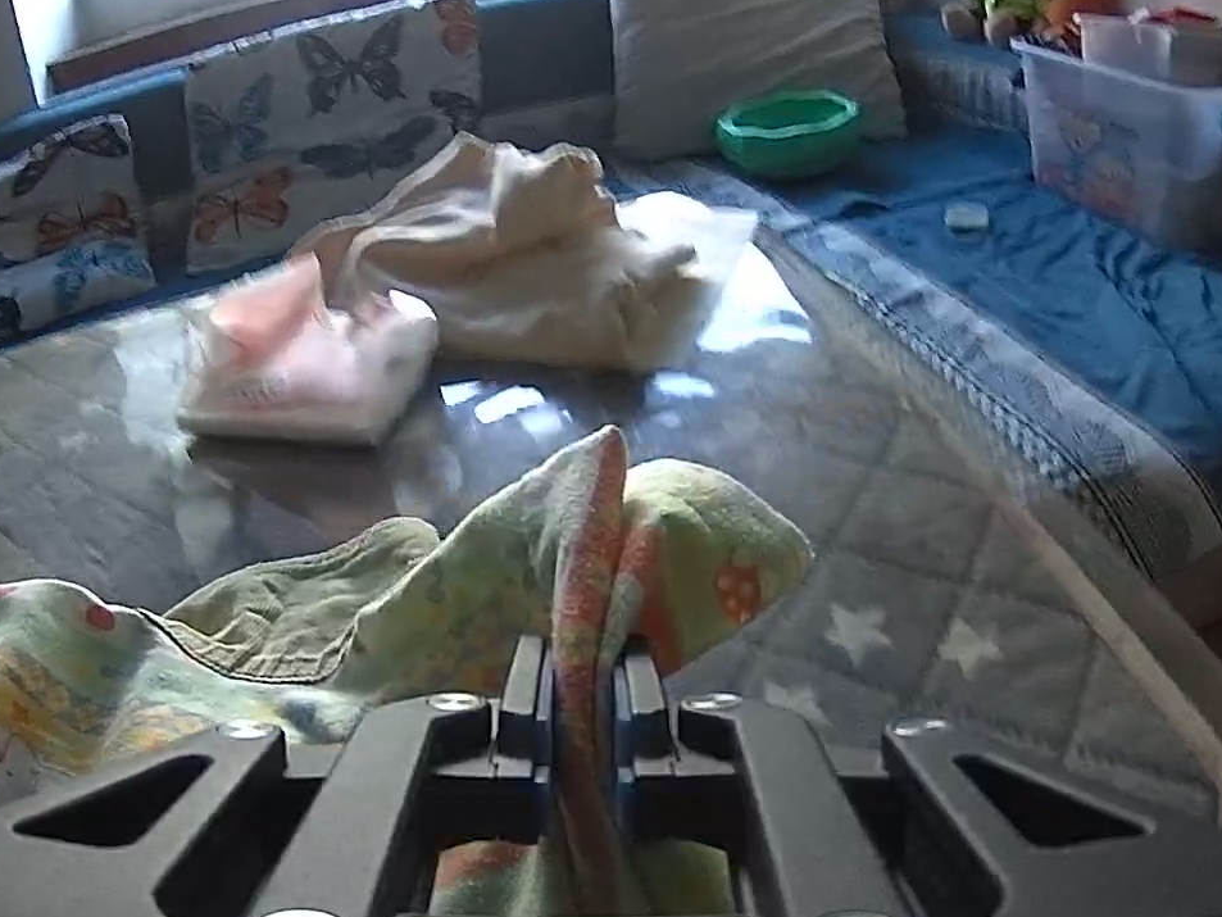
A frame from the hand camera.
Q: Does sliding the plain grey pillow located at 709,30 across to the plastic-wrapped packet bring it closer to the camera or take it farther from the camera?
A: closer
Q: Answer down or up: on screen, which way is the plastic-wrapped packet from the plain grey pillow located at 709,30?
A: down
Q: Horizontally in the photo, is the path from the plastic-wrapped packet to the plain grey pillow located at 709,30 to the right or to the left?
A: right
Q: Is the plastic-wrapped packet more than 20 cm in width? (Y/N)
A: N
